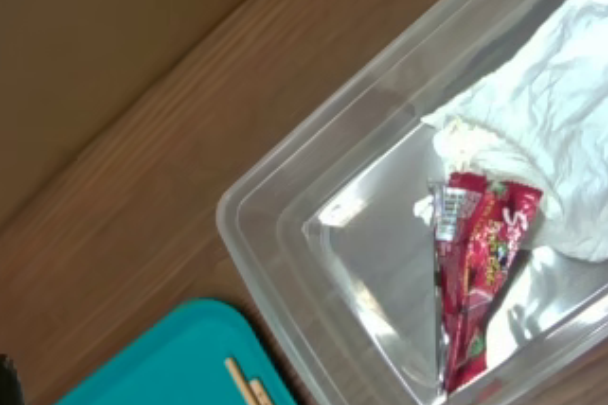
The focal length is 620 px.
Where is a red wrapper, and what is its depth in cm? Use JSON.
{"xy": [485, 207], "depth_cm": 36.5}
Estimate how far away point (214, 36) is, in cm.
53.7
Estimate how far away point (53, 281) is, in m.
0.557
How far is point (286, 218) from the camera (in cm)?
46.4
